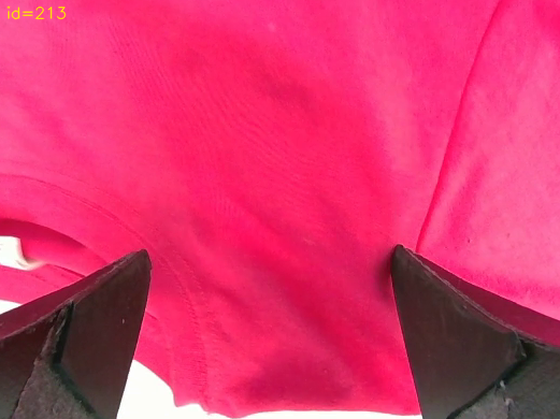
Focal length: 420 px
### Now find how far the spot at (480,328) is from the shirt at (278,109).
9.6 centimetres

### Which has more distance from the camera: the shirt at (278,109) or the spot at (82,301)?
the shirt at (278,109)

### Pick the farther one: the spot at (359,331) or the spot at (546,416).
the spot at (359,331)

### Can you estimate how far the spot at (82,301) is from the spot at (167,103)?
8.4 centimetres

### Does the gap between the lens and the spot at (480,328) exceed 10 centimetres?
no

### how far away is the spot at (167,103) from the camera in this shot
15.5 centimetres

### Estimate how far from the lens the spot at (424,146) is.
14.2 centimetres

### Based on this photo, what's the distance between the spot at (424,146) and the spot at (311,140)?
3.8 centimetres

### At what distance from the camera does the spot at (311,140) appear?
15.0 centimetres

